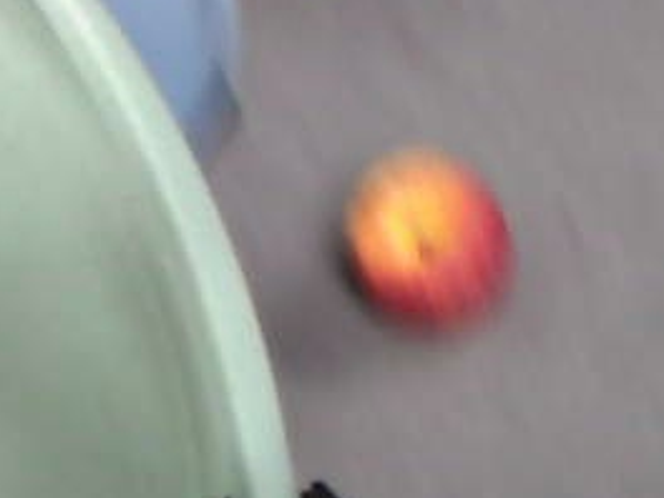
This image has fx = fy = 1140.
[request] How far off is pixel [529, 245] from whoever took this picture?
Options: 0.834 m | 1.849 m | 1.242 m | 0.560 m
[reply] 0.560 m
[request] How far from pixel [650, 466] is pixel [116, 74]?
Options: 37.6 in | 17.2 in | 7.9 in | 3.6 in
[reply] 17.2 in
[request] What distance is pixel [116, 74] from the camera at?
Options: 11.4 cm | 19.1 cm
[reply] 11.4 cm
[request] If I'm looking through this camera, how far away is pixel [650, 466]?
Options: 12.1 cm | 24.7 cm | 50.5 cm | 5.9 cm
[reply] 50.5 cm
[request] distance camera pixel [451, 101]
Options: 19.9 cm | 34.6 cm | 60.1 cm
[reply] 60.1 cm
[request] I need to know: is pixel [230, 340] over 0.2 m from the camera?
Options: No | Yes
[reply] No
